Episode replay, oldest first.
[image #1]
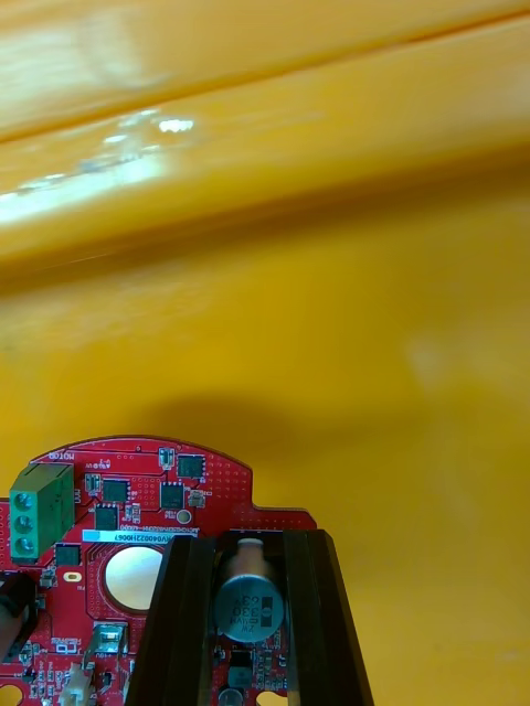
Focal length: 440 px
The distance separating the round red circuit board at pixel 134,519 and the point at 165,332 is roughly 0.053 m.
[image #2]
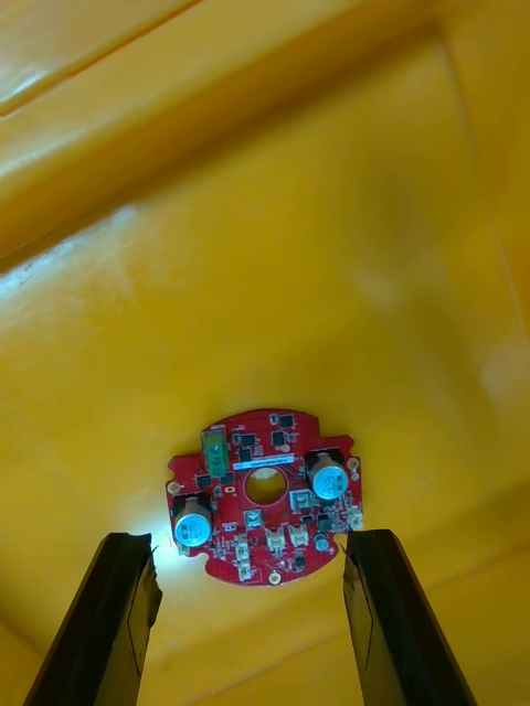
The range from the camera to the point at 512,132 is 0.153 m.
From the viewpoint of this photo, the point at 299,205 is 0.169 m away.
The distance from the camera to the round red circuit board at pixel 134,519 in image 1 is 0.108 m.
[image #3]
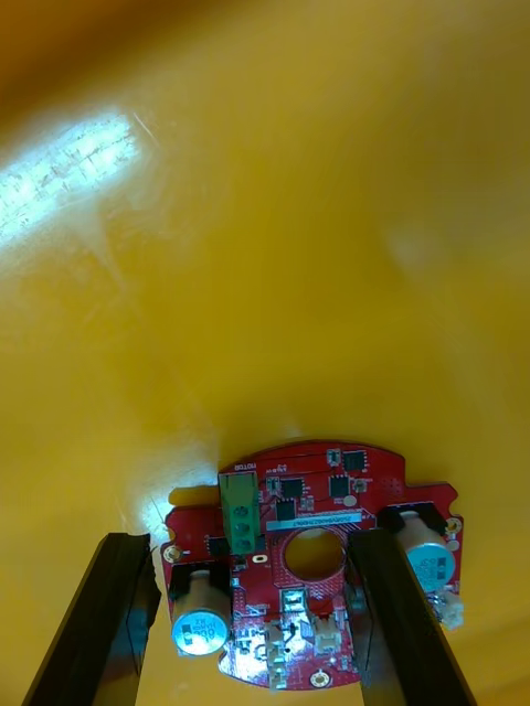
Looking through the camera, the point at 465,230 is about 0.101 m away.
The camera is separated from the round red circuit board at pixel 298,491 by 0.123 m.
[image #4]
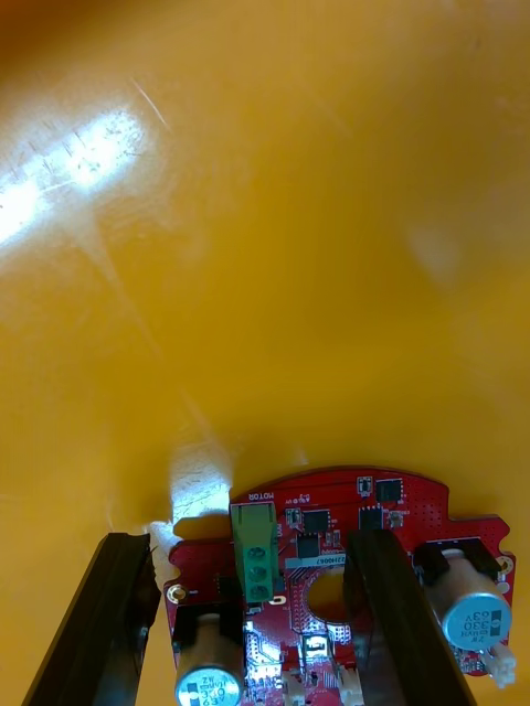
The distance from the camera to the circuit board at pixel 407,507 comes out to 0.106 m.
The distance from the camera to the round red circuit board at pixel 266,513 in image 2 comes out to 0.205 m.
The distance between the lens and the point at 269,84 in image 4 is 0.072 m.
